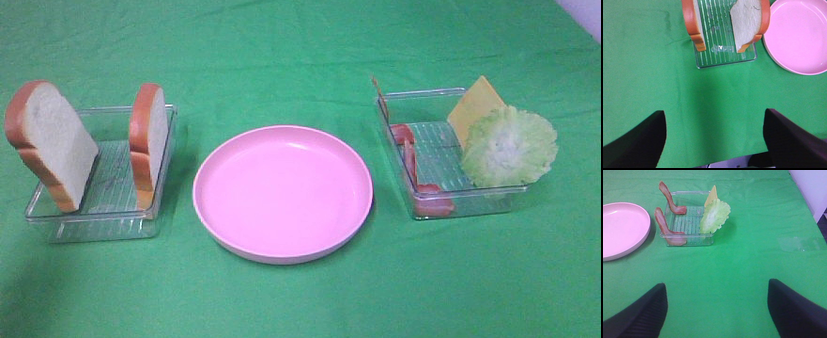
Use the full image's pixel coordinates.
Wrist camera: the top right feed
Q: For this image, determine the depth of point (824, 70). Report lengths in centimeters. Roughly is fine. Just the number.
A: 41
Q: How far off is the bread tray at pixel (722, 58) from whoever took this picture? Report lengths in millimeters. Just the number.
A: 415
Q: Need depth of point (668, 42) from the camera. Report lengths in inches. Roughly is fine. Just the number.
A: 16
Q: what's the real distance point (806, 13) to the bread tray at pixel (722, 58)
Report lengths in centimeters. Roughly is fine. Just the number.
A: 25
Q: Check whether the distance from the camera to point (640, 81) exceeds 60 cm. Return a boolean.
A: False
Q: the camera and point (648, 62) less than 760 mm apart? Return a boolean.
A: True
